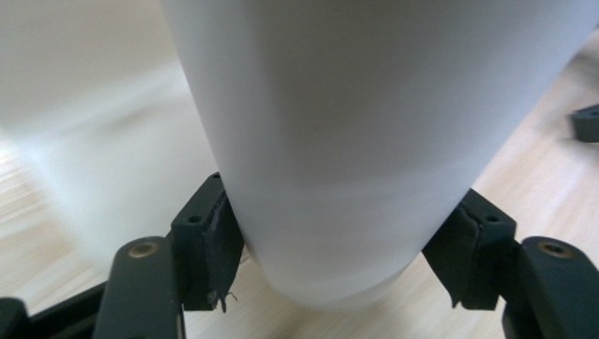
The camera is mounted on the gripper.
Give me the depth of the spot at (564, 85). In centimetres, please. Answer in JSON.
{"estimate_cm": 22.7}
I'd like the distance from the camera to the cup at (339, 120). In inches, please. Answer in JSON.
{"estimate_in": 1.7}
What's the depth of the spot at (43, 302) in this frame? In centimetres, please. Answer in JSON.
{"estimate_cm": 12.3}
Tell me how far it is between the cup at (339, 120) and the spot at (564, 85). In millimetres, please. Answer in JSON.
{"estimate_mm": 272}
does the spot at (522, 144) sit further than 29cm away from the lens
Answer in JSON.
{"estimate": false}
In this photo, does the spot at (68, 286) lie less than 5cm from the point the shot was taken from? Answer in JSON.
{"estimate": false}
